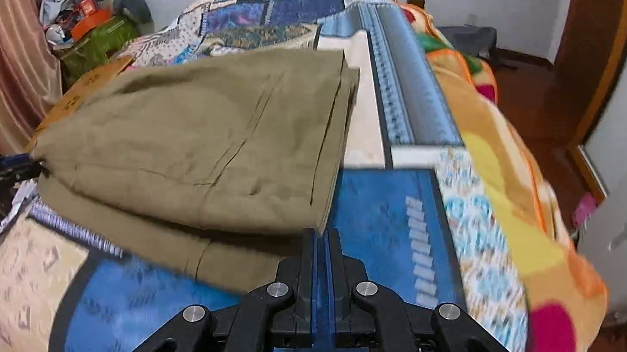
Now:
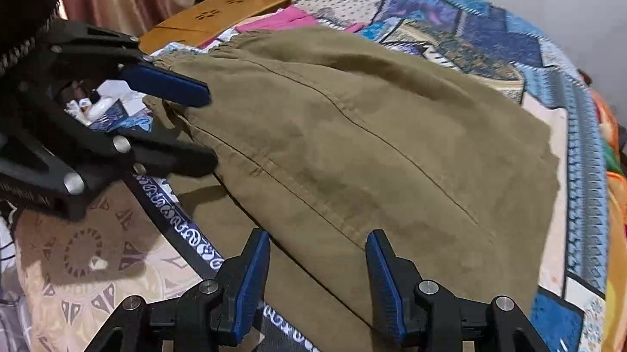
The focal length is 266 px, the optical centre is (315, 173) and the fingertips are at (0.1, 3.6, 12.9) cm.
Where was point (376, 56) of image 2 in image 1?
[151, 74]
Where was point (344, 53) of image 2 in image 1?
[129, 82]
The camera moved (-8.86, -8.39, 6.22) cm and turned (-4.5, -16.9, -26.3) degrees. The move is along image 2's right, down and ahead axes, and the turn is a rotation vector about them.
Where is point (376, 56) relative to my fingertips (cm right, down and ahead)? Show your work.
In image 1: (151, 74)
Lens distortion: too large to triangulate
Depth by eye ≈ 18.0 cm
Right of the camera ≈ 4.5 cm
Down from the camera ≈ -8.7 cm
From the fingertips = (right, down, depth) - fingertips = (4.5, -8.7, 18.0) - (0.1, 3.6, 12.9) = (4.4, -12.3, 5.1) cm
Is that point where the fingertips would close? no
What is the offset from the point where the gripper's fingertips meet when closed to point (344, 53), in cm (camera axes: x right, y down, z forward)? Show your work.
In image 1: (129, 82)
Lens distortion: too large to triangulate
Depth by eye ≈ 18.1 cm
Right of the camera ≈ 2.1 cm
Down from the camera ≈ -8.8 cm
From the fingertips = (right, down, depth) - fingertips = (2.1, -8.8, 18.1) - (0.1, 3.6, 12.9) = (2.0, -12.4, 5.2) cm
Is that point where the fingertips would close? no
